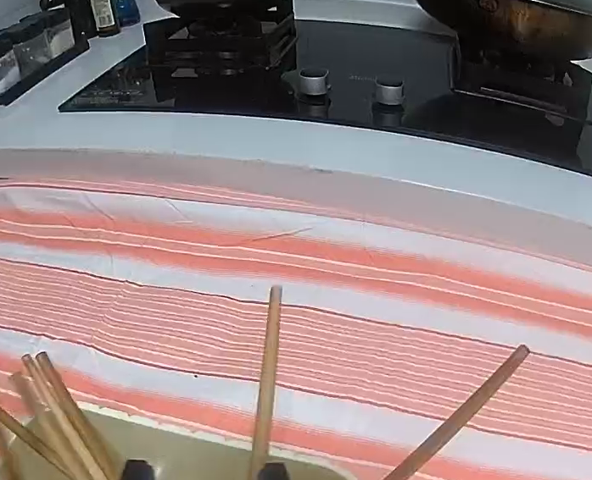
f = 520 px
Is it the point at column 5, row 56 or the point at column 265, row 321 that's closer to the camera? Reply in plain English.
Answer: The point at column 265, row 321 is closer to the camera.
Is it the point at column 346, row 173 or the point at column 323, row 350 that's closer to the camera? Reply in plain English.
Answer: The point at column 323, row 350 is closer to the camera.
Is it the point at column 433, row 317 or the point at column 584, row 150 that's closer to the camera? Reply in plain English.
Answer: The point at column 433, row 317 is closer to the camera.
